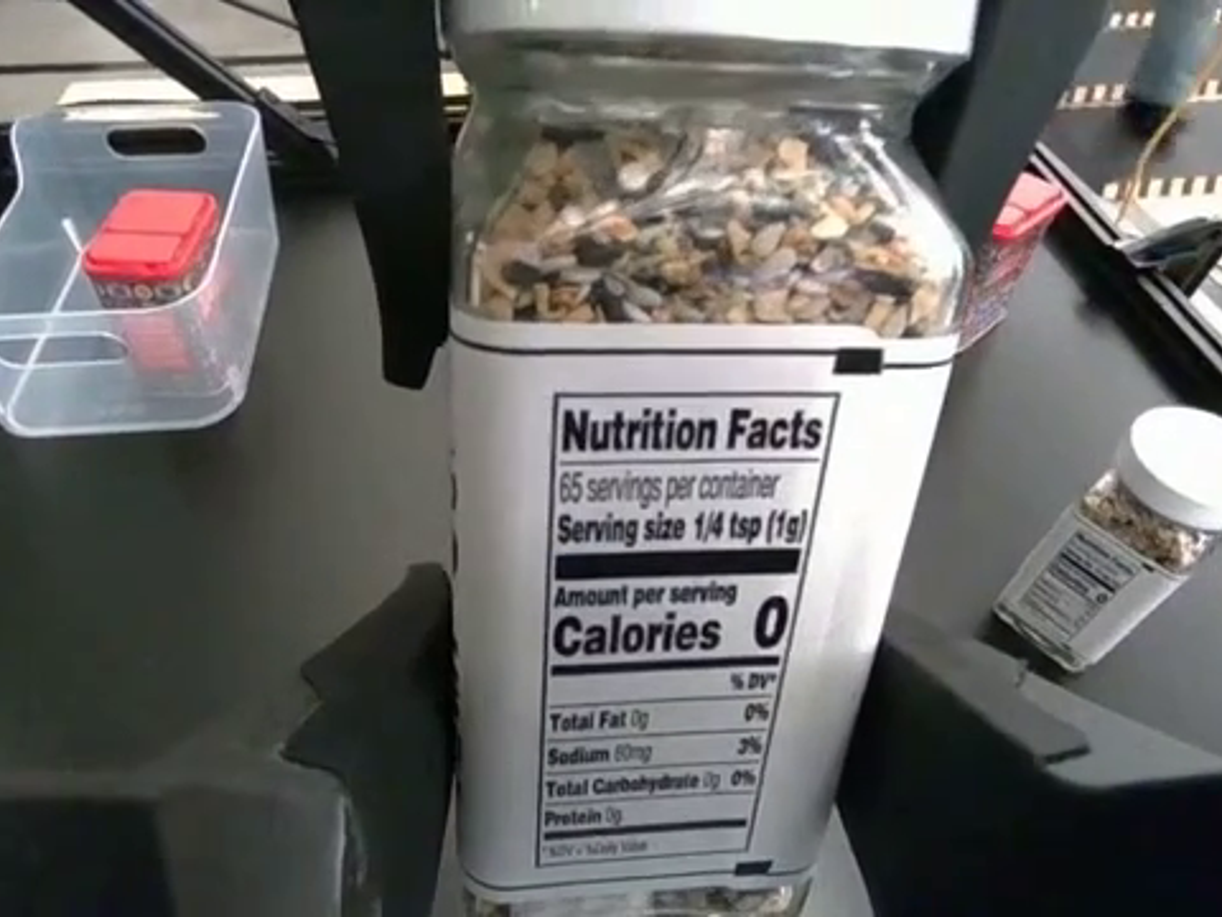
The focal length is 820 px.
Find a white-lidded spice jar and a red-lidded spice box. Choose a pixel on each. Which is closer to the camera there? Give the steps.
White-lidded spice jar: at (1192, 480), depth ≈ 26.7 cm
Red-lidded spice box: at (1034, 205), depth ≈ 43.4 cm
Comparison: 26.7 < 43.4
Closer to the camera: white-lidded spice jar
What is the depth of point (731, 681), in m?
0.079
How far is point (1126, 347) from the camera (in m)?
0.478
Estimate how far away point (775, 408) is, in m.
0.067
